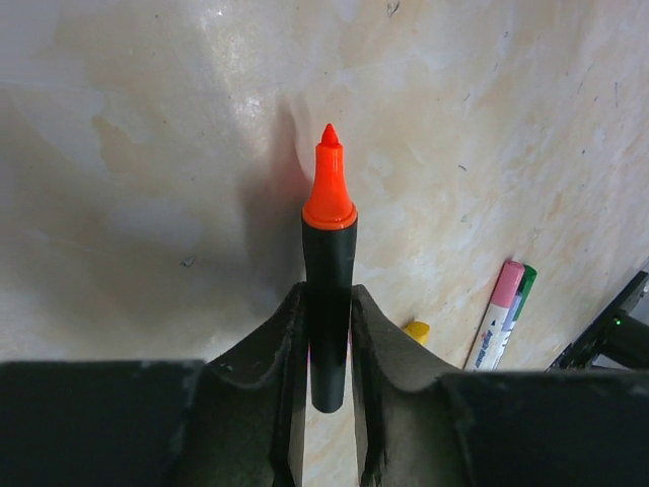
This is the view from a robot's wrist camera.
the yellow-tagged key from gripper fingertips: Not in frame
